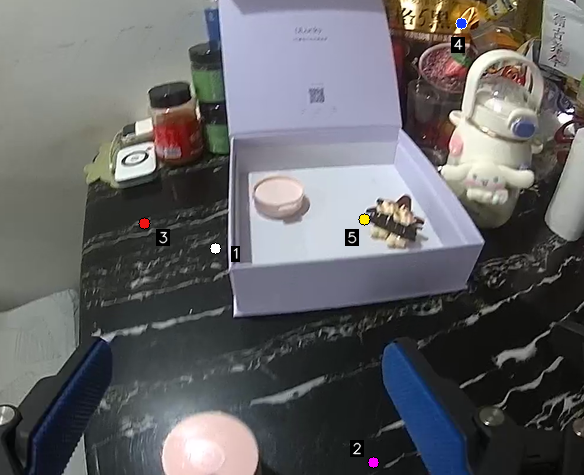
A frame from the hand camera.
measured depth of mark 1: 37 centimetres.
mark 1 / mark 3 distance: 10 centimetres.
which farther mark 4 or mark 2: Mark 4.
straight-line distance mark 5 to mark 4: 32 centimetres.
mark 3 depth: 40 centimetres.
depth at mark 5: 40 centimetres.
